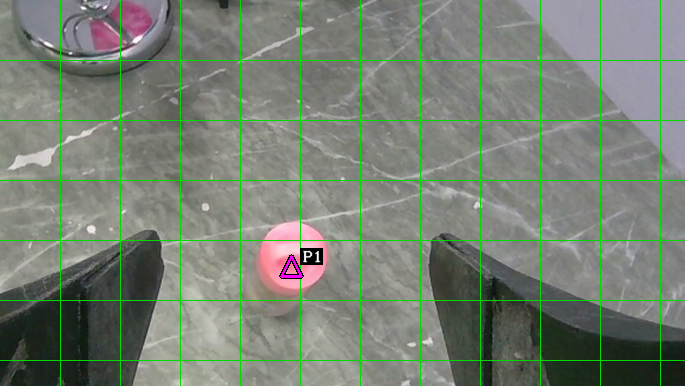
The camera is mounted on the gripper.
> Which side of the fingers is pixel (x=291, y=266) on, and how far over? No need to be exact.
That's 1 cm to the left.
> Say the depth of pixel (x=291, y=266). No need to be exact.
The depth is 28 cm.
